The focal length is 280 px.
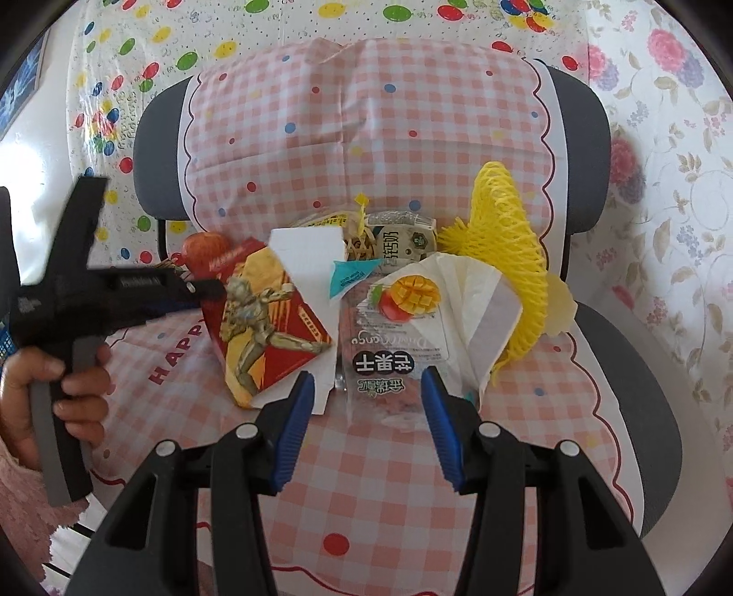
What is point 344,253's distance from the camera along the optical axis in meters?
0.24

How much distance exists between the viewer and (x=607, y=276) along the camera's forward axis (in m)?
0.46

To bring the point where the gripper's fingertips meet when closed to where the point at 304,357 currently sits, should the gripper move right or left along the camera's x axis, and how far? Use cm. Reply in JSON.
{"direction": "left", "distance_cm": 4.5}

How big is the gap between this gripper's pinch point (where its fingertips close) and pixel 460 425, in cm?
5.9

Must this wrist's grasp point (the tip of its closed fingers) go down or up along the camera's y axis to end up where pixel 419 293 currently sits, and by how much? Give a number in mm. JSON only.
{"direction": "up", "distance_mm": 50}

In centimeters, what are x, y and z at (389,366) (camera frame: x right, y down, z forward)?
(1.6, 3.9, 19.0)

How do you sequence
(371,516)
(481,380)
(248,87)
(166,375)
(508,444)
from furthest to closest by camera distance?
1. (248,87)
2. (166,375)
3. (481,380)
4. (371,516)
5. (508,444)

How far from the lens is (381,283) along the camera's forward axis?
23.2 centimetres

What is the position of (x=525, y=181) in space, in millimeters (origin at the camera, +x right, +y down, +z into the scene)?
(209, -167, 299)

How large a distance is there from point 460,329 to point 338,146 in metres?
0.26

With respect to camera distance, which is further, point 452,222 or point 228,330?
point 452,222

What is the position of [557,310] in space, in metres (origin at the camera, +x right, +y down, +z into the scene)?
(0.183, 0.001, 0.225)

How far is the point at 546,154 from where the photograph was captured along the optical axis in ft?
0.90

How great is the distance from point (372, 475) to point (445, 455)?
102 mm

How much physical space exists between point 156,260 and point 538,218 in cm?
83.6

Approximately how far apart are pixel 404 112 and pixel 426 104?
3.1cm

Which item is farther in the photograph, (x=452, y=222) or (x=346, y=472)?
(x=452, y=222)

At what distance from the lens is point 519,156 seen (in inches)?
11.27

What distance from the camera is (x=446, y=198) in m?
0.33

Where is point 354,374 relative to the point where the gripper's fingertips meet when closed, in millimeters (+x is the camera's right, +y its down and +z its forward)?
(-9, 7, 57)

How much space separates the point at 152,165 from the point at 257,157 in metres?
0.25

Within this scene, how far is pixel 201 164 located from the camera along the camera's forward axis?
34.0 centimetres

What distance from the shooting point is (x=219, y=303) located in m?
0.21

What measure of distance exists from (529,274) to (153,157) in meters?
0.58

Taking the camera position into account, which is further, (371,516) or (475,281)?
(475,281)

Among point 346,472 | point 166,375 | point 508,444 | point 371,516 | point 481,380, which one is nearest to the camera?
point 508,444

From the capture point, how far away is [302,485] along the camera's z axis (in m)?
0.15
